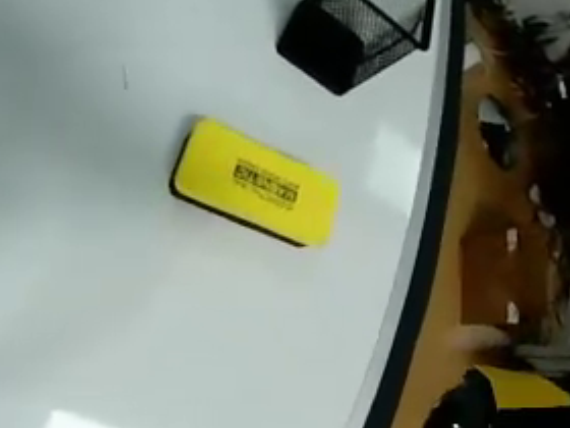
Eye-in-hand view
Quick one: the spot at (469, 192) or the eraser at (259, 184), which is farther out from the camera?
Comparing the spot at (469, 192) and the eraser at (259, 184), the more distant object is the spot at (469, 192).
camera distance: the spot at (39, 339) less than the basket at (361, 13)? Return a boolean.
true
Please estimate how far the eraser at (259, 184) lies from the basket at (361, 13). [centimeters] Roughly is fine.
The real-world distance between the eraser at (259, 184) and the basket at (361, 13) is approximately 13cm.
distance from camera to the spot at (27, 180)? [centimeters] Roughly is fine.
From the lens, the spot at (27, 180) is about 22cm away.
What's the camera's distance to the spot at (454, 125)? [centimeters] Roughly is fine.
The z-distance from the camera to the spot at (454, 125) is 43cm.
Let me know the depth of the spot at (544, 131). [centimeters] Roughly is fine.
From the viewpoint of this photo, the spot at (544, 131) is 209cm away.
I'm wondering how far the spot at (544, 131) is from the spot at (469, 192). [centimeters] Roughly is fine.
The distance from the spot at (469, 192) to the spot at (544, 131) is 89cm.
